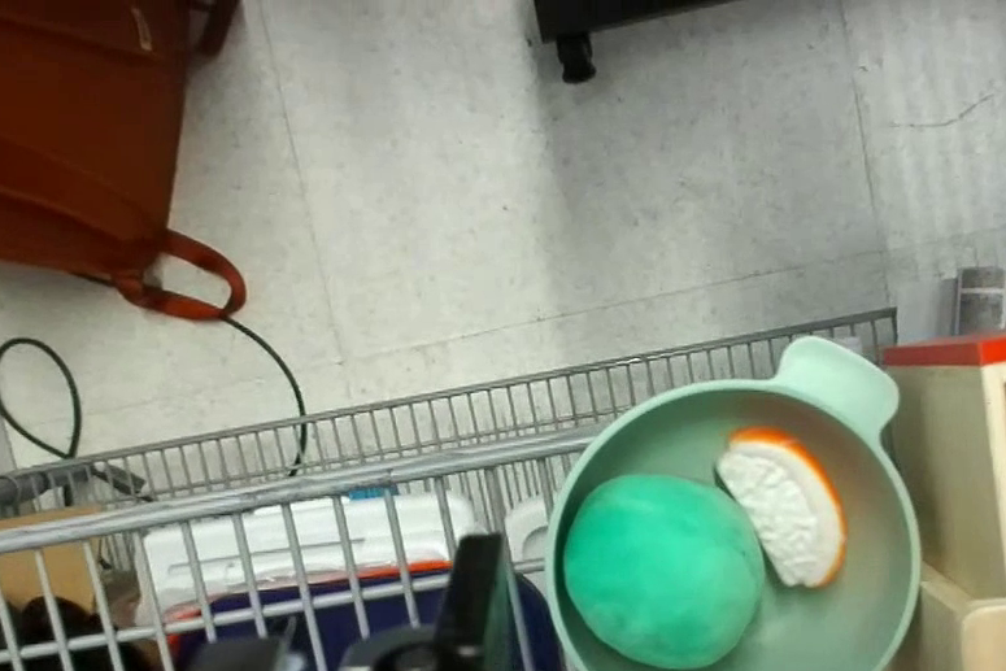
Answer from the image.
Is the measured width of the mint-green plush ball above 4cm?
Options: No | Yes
Yes

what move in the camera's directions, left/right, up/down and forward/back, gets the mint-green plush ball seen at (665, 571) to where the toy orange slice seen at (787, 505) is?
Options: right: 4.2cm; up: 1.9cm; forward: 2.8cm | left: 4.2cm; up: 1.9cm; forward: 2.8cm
right: 4.2cm; up: 1.9cm; forward: 2.8cm

